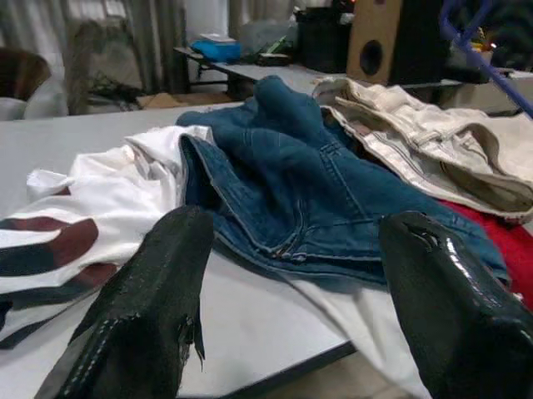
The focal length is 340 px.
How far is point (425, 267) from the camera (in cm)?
7.3
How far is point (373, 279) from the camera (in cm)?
24.2
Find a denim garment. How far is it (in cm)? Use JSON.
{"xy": [296, 205], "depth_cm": 29.6}
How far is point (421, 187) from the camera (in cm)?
36.8
